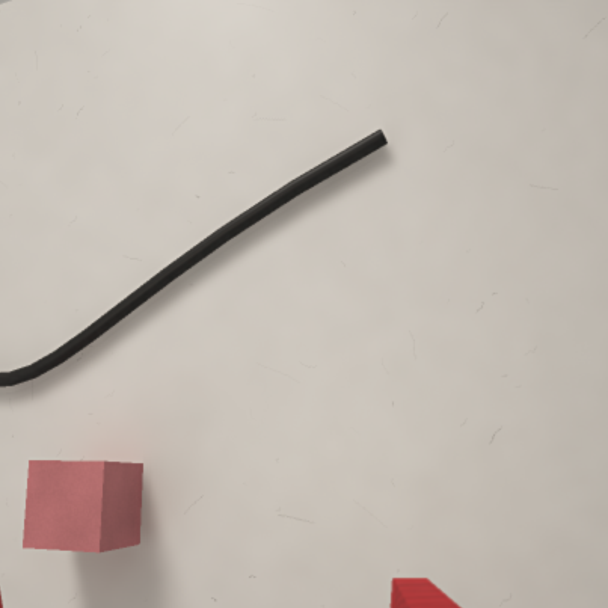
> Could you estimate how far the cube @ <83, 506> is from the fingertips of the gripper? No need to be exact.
Around 10 cm to the cube @ <83, 506>.
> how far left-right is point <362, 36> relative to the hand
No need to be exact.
Something like 6 cm to the right.
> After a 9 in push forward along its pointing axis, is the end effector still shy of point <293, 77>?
nope
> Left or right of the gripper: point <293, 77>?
Right, as far as I can tell.
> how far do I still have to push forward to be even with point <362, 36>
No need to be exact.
About 18 cm, forward only.
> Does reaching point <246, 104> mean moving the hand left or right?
Right, judging by the image.
